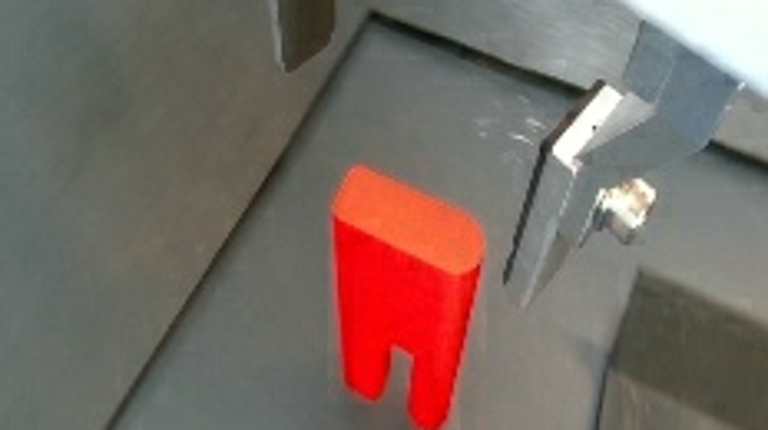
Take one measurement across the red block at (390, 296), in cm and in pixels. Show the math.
Actual size ~ 5.1 cm
Edges: (339, 285), (468, 314)
Apparent size = sqrt((468 - 339)**2 + (314 - 285)**2) = 132 px
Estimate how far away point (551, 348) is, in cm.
26.8
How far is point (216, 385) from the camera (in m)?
0.259
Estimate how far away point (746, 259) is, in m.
0.294
